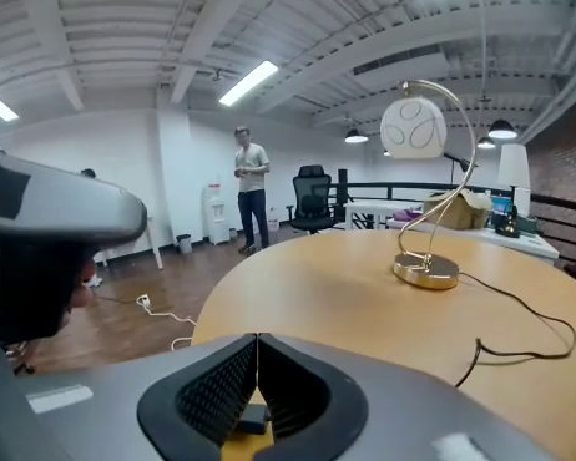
Depth reading at the globe seen at <415, 127>? Answer in meters. Format: JSON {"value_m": 0.29}
At what distance from the camera does the spot at pixel <282, 87> appear? Answer in meters. Format: JSON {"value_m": 3.14}
Is the camera closer to the spot at pixel <365, 91> than to the spot at pixel <161, 109>? Format: JSON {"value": false}
Tell me the distance from the viewpoint to the spot at pixel <307, 132>. Answer in meters. Format: JSON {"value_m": 4.80}
What's the camera depth reading for the spot at pixel <329, 329>? Answer in meters. Format: JSON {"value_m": 0.25}
How far from the camera would you say the spot at pixel <281, 203> is? Answer in meters. Format: JSON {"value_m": 4.52}
